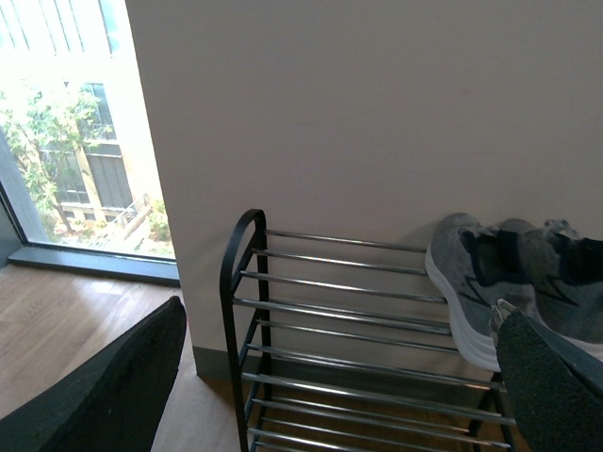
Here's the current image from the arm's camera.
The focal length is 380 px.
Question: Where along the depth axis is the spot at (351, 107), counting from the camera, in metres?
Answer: The depth is 0.526 metres.

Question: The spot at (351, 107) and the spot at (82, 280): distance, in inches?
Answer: 49.1 inches

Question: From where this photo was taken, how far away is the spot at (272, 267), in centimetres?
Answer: Close to 67.5 centimetres.

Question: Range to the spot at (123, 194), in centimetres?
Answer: I'd estimate 143.5 centimetres.

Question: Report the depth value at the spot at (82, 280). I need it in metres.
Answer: That's 1.353 metres.

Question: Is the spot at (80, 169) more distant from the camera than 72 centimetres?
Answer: Yes.

